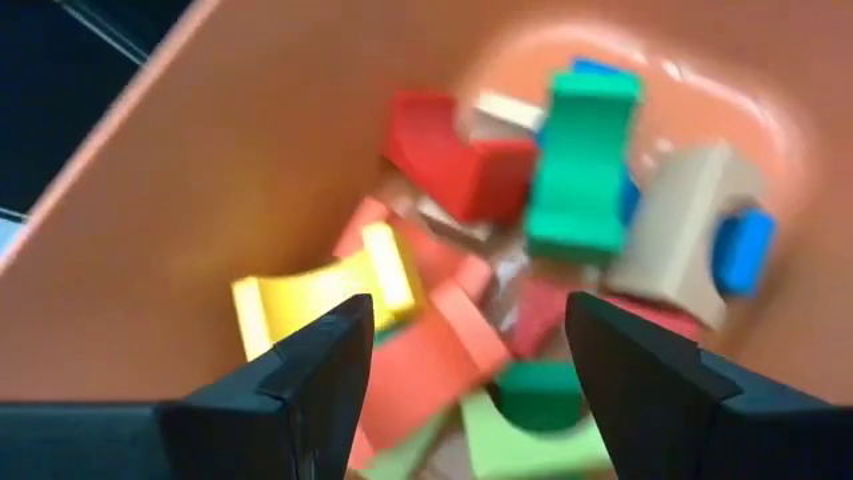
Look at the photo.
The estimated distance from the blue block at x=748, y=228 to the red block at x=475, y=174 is 9.4 cm.
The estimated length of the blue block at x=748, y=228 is 3.1 cm.
